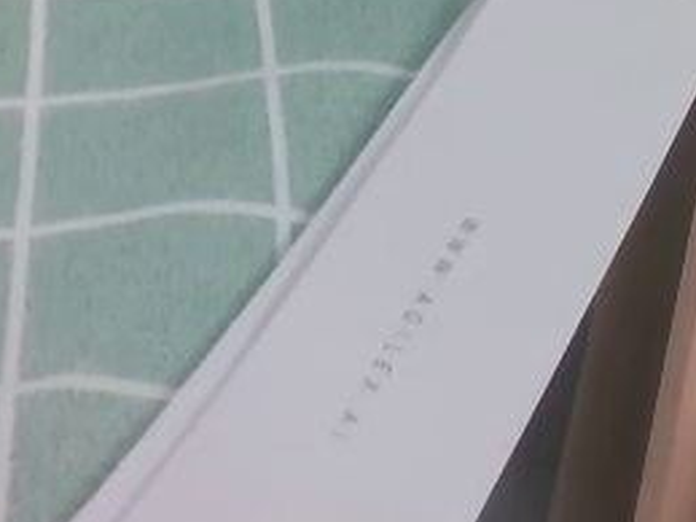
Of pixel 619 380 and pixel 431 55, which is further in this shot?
pixel 431 55

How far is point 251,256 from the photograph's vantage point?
1.001 feet

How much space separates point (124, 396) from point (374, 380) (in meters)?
0.043

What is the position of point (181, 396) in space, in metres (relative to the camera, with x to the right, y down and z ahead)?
(-0.028, 0.023, 0.277)

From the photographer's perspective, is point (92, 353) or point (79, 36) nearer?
point (92, 353)

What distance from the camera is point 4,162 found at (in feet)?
1.056

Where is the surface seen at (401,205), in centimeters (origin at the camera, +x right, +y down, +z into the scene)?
(1.0, -1.0, 30.1)

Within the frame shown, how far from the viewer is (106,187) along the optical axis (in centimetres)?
31.8

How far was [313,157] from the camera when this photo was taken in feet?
1.070

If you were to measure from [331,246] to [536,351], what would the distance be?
0.141 ft

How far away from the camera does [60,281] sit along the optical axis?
0.299 m

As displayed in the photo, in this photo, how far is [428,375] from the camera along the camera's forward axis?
274mm

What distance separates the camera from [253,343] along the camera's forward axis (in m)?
0.280

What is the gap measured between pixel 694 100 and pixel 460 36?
0.051 meters

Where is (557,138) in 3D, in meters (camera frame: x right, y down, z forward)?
(0.040, -0.024, 0.312)

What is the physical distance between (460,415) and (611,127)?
0.076m

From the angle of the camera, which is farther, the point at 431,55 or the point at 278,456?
the point at 431,55

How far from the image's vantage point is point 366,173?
0.316m

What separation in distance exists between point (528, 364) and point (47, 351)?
8.4 centimetres

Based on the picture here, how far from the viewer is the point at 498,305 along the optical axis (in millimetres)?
285

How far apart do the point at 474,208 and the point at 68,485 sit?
3.52 inches
